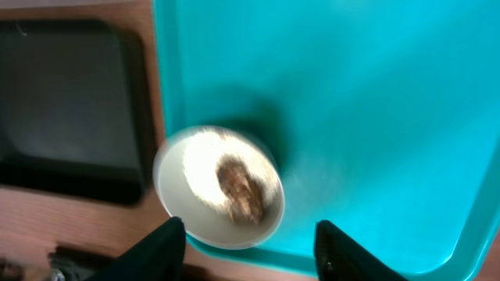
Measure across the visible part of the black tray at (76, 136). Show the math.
Real size ~ 19.3 cm
Opposite edges: (77, 21), (77, 195)
Apparent size = 195 - 21 = 174 px
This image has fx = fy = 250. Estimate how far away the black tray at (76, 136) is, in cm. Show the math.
Depth = focal length * real size / apparent size = 250 * 19.3 / 174 = 27.7 cm
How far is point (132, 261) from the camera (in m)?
0.061
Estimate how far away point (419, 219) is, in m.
0.243
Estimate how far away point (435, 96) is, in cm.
20.4
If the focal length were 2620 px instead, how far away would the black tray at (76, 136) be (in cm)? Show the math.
Depth = focal length * real size / apparent size = 2620 * 19.3 / 174 = 290.6 cm
